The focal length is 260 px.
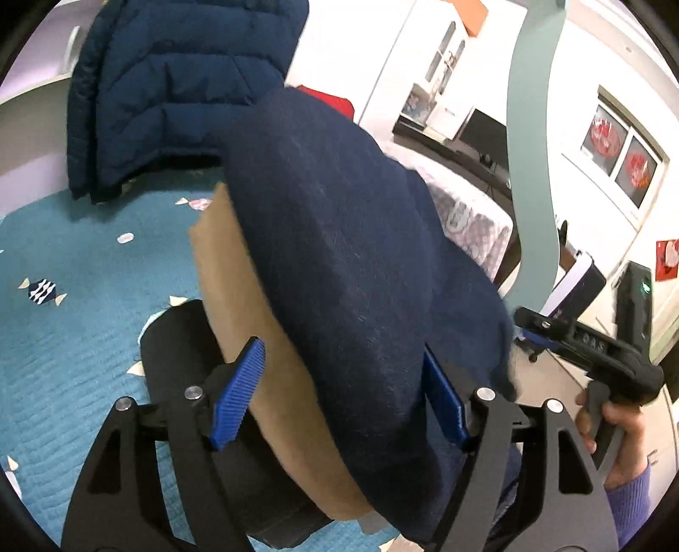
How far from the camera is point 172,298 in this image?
0.41 meters

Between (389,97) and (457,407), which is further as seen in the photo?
(389,97)

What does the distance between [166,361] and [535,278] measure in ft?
2.27

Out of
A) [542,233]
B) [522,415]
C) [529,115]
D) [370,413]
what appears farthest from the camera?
[542,233]

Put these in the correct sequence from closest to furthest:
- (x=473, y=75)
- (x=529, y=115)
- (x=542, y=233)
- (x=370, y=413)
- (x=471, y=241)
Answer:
(x=370, y=413) → (x=529, y=115) → (x=542, y=233) → (x=471, y=241) → (x=473, y=75)

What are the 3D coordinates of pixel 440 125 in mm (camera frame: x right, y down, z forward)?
(762, -1124, 1643)

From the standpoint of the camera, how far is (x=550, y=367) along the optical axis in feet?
5.02

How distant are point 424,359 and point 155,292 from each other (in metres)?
0.48

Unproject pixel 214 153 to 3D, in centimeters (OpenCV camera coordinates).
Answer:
(-31.1, -30.2, 55.4)

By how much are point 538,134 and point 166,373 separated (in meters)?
0.70

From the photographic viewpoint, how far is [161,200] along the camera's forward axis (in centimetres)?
59.8

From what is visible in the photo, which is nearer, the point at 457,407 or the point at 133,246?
the point at 457,407

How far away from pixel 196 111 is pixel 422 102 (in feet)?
5.66

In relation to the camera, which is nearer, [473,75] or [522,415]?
[522,415]

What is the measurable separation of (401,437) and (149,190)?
854mm

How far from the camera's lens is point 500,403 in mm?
64

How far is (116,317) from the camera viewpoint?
32.6 cm

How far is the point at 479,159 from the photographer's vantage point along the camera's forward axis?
5.372ft

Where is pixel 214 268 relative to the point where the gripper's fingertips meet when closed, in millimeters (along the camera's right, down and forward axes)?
(-80, -39, 25)

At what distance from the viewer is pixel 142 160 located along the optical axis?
16.92 inches

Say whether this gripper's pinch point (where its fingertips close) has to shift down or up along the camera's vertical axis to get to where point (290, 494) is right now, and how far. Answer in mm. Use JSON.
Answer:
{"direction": "down", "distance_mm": 136}

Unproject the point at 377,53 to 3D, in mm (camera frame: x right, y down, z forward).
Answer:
(226, -1305, 1124)

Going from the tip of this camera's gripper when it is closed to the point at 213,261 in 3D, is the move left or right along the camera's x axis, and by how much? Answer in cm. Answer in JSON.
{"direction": "left", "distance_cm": 8.2}

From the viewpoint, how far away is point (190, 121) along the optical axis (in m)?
0.46

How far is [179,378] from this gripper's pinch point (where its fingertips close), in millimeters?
161

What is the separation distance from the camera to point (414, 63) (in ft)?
3.82

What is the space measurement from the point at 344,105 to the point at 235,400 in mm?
1393
